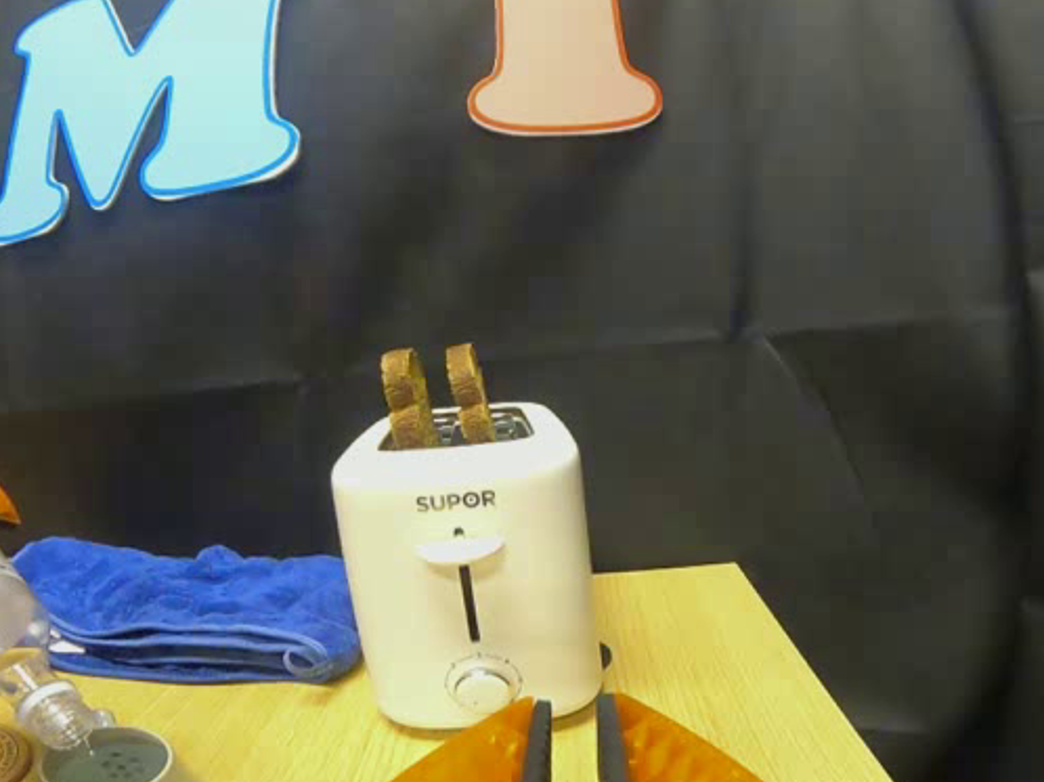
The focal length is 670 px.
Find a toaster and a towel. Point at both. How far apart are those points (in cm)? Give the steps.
Toaster: pixel (464, 523), depth ≈ 29.5 cm
Towel: pixel (212, 617), depth ≈ 38.7 cm
Offset in the image plane ≈ 21.6 cm
Depth offset = 38.7 - 29.5 = 9.2 cm
Distance = √(offset in the image plane² + depth offset²) = √(21.6² + 9.2²) = 23.5 cm
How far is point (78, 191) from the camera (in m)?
0.457
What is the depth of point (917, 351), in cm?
46.2
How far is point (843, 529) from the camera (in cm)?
50.7
